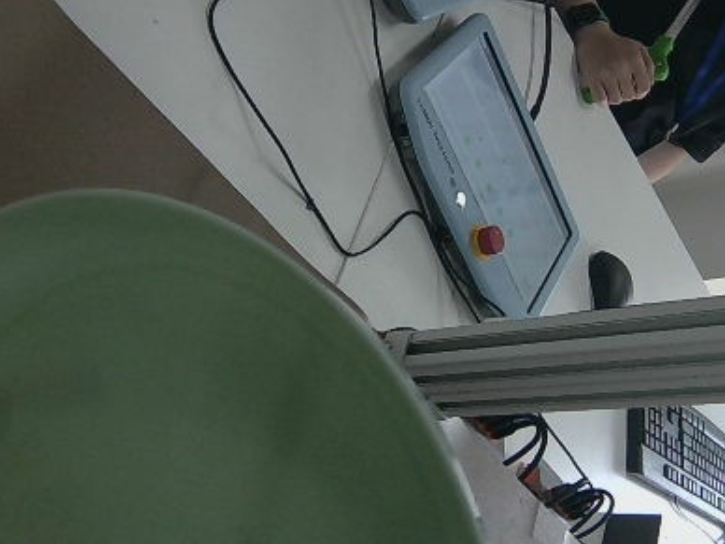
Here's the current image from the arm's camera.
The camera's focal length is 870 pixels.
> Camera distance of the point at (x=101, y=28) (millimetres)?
~567 millimetres.
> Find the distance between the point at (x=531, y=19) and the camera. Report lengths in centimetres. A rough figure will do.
~109 centimetres.
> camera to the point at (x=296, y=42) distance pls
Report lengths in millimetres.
~719 millimetres.
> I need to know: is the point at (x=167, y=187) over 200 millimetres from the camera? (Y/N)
Y.
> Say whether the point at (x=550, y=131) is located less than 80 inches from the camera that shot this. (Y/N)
Y.
